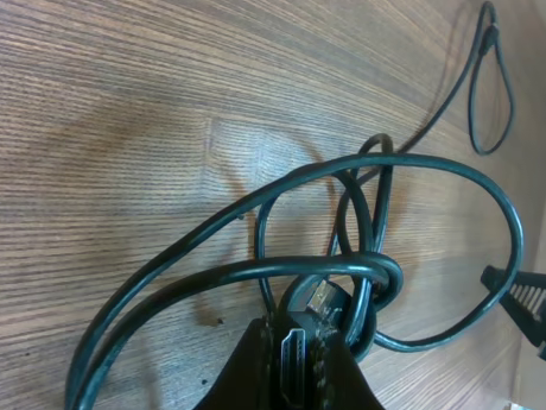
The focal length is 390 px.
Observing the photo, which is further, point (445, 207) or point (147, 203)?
point (445, 207)

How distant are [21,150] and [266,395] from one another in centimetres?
12.6

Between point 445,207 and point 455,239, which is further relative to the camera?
point 455,239

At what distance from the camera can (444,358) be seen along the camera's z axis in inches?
19.80

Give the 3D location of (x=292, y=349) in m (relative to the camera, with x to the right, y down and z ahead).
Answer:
(0.004, 0.030, 0.081)

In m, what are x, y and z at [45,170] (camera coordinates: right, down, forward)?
(-0.085, -0.013, 0.148)

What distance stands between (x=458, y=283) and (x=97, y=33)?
1.637 feet

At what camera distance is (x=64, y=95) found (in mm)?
149

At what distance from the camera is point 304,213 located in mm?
256

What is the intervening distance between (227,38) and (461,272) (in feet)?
1.464

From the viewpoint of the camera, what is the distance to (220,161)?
0.666 feet

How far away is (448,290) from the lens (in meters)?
0.473

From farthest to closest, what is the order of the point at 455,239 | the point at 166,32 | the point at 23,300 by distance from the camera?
the point at 455,239 → the point at 166,32 → the point at 23,300

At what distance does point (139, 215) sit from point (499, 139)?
0.538m

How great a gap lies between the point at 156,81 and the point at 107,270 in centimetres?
8.5

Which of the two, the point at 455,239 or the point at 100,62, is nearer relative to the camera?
the point at 100,62

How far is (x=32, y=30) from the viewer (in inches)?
5.47

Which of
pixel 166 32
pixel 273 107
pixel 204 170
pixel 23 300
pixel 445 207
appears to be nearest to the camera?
pixel 23 300

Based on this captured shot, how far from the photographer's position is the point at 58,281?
0.157 meters

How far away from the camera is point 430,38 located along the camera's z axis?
13.64 inches

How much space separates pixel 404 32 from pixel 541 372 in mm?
916

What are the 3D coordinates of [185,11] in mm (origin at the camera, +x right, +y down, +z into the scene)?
(-40, -89, 178)

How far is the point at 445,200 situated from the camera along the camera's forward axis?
1.396 ft
